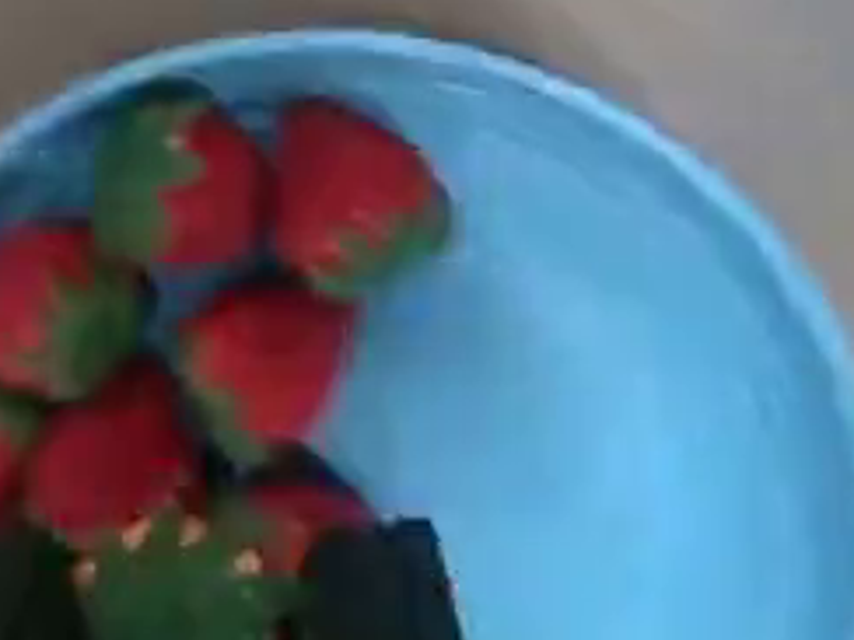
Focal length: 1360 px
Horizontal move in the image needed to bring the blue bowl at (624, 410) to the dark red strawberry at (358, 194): left.
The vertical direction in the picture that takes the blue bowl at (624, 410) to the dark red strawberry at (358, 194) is up.
